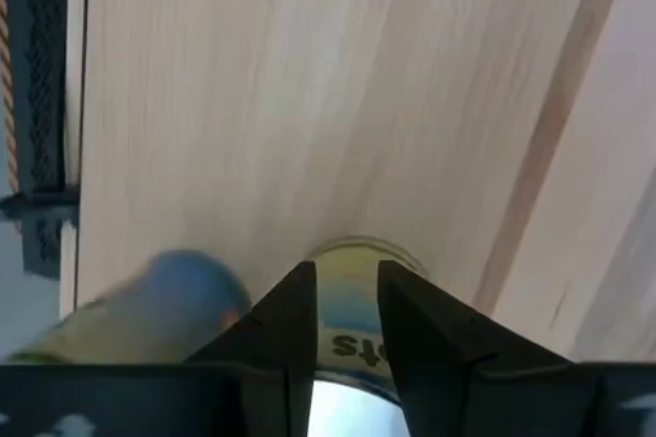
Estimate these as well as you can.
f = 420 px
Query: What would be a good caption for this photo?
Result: A black gripper reaches toward a labelled can on a pale wooden surface, with another rounded object nearby.
Query: how far is the yellowish-labelled can at pixel (350, 258) off the gripper centerline, left or right (m)? Answer in JSON. Positive means left.
Result: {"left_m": -0.008}
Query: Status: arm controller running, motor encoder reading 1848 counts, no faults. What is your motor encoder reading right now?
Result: My motor encoder is reading 1848 counts.
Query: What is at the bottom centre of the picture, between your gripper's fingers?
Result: It looks like a can with a yellow and blue label and a shiny metallic end.
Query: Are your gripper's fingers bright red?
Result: No, my gripper's fingers are black.
Query: What depth would a depth sensor at the camera report for the yellowish-labelled can at pixel (350, 258) (m)? Answer in JSON.
Result: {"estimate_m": 0.183}
